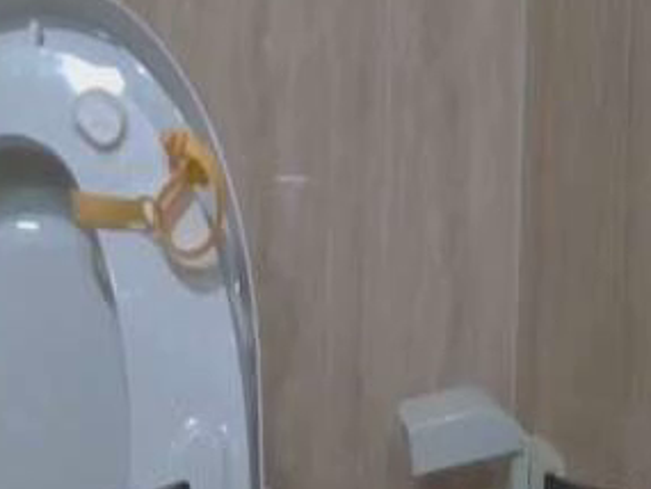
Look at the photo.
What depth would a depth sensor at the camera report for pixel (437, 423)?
72.4cm

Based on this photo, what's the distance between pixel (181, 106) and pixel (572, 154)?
37.3cm

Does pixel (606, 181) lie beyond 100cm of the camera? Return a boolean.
false

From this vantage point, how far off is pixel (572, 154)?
70.5cm

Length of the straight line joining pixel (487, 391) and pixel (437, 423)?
13.8cm

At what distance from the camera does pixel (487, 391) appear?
83.9cm

